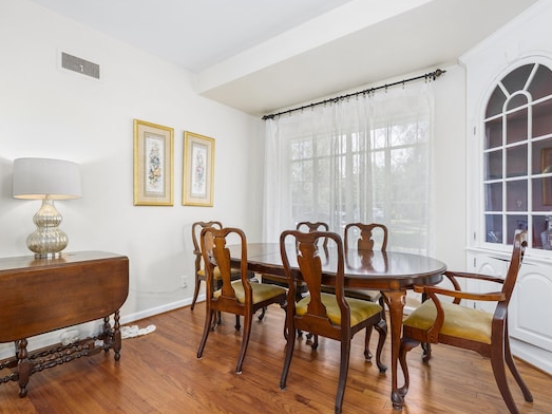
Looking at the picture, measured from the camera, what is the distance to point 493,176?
8.32 feet

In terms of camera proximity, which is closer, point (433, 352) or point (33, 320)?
point (33, 320)

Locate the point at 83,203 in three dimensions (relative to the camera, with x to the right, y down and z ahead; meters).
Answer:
(-1.68, -0.03, 2.63)

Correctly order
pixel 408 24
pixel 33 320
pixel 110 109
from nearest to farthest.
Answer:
pixel 33 320
pixel 408 24
pixel 110 109

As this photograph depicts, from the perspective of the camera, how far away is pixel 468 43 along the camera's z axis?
250 cm

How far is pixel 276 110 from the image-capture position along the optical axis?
13.8 feet

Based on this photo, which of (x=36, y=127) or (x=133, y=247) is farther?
(x=133, y=247)

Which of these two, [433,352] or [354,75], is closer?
[433,352]

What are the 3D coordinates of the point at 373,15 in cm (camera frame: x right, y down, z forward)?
(73, -143, 224)

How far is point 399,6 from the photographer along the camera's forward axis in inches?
83.4

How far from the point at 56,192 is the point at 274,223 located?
2.58 meters

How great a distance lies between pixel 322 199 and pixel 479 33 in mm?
2117

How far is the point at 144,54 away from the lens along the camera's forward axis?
3090mm

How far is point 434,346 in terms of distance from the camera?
7.85 feet

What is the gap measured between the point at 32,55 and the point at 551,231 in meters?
4.05

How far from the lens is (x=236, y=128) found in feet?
13.7

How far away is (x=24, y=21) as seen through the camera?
2.31 metres

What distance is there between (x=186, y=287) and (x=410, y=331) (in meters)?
2.54

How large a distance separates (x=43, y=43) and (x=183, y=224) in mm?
2011

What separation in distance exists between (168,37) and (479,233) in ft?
11.1

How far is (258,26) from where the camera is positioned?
270cm

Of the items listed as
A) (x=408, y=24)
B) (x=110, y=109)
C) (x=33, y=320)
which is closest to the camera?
(x=33, y=320)

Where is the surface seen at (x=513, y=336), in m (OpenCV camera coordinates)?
(1.78, 0.97, 2.25)
